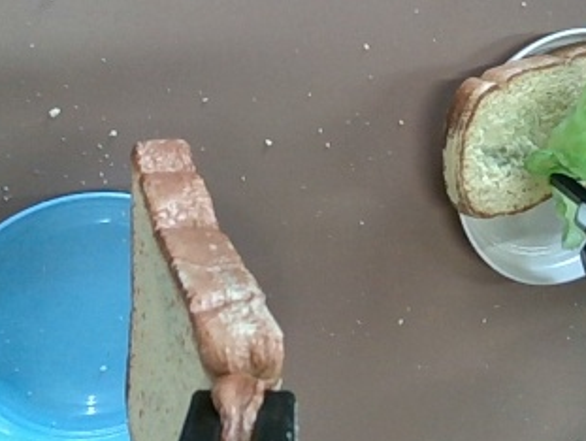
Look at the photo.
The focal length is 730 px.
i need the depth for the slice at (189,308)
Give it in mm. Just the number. 162
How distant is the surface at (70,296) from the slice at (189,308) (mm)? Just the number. 325
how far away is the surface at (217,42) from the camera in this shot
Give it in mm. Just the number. 447
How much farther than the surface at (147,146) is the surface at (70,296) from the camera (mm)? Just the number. 249
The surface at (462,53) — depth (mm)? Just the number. 508
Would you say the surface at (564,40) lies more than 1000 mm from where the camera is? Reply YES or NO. NO.
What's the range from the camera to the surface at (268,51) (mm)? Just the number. 461
